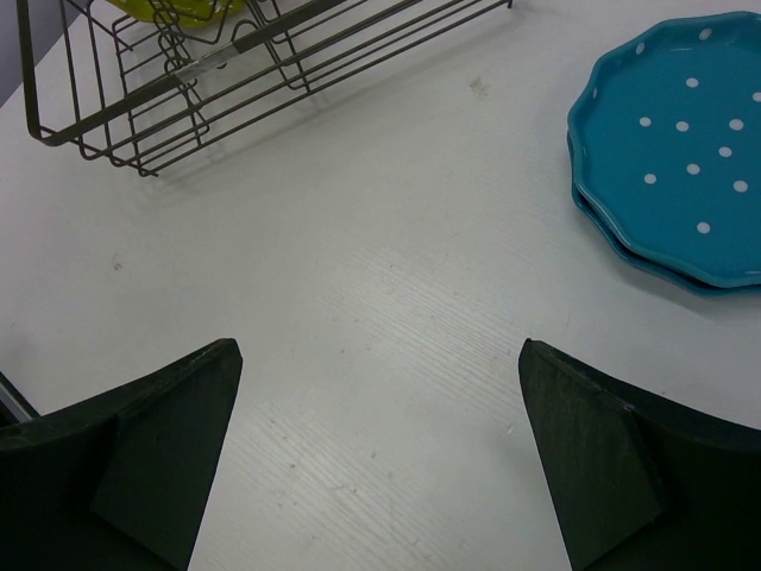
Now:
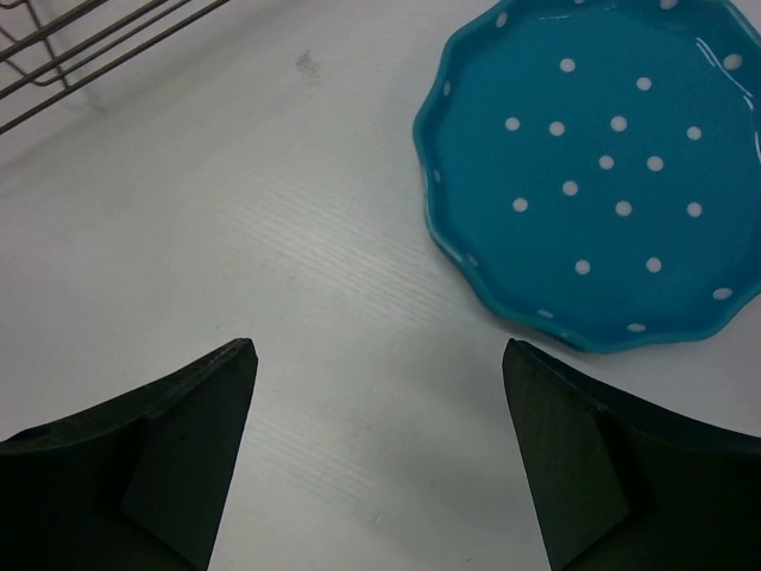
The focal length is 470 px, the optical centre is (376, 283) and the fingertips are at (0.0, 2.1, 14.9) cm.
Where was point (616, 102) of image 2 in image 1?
[734, 109]
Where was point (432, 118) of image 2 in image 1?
[582, 112]
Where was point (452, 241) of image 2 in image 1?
[596, 196]
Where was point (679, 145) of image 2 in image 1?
out of view
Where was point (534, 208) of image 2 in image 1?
[662, 182]
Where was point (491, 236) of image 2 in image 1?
[626, 199]
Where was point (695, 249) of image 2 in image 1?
out of view
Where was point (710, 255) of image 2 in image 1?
out of view
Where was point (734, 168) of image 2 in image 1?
out of view
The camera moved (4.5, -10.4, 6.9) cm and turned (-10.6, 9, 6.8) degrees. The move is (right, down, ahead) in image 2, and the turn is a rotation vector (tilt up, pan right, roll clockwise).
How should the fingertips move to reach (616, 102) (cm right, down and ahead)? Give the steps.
In image 1: (734, 109)
Lens distortion: small
With the camera's turn undone = (734, 109) rotated by (10.6, -9, -6.8) degrees = (629, -13)
Shift in y = -13 - 102 = -115 px
Pixels from centre = -13 - 283 = -296 px
Depth = (focal length · move down - pixels from centre · move ahead) / shift = (470 · (-10.4) - (-296) · 6.9) / (-115) = (-4888 - (-2042.4)) / (-115) = -2845.6 / (-115) = 24.7 cm
Right of the camera ≈ 12.7 cm
Down from the camera ≈ -9.7 cm
Offset = (right, down, depth) - fingertips = (12.7, -9.7, 24.7) - (0.0, 2.1, 14.9) = (12.7, -11.8, 9.8) cm
Between the fingers? no
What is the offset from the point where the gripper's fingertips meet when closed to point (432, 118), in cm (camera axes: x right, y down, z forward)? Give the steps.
In image 1: (582, 112)
Lens distortion: small
With the camera's turn undone = (582, 112) rotated by (10.6, -9, -6.8) degrees = (486, -3)
Shift in y = -3 - 118 = -121 px
Pixels from centre = -3 - 283 = -286 px
Depth = (focal length · move down - pixels from centre · move ahead) / shift = (470 · (-10.4) - (-286) · 6.9) / (-121) = (-4888 - (-1973.4)) / (-121) = -2914.6 / (-121) = 24.1 cm
Right of the camera = (x - centre x) · depth / focal length = (432 - 376) · 24.1 / 470 = 2.9 cm
Down from the camera = (y - centre y) · depth / focal length = (118 - 283) · 24.1 / 470 = -8.5 cm
Offset = (right, down, depth) - fingertips = (2.9, -8.5, 24.1) - (0.0, 2.1, 14.9) = (2.9, -10.6, 9.2) cm
Between the fingers? no
